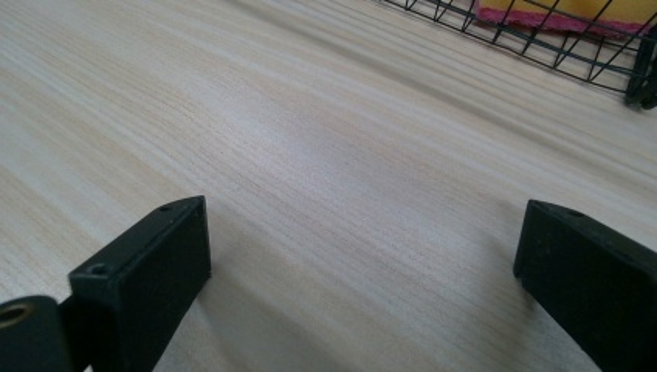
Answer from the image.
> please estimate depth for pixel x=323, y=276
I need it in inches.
3.8 in
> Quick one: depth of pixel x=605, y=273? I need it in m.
0.061 m
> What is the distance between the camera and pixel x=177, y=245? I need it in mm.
69 mm
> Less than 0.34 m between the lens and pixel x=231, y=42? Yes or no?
yes
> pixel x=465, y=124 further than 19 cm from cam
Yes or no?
no
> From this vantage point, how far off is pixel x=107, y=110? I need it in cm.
12.5 cm
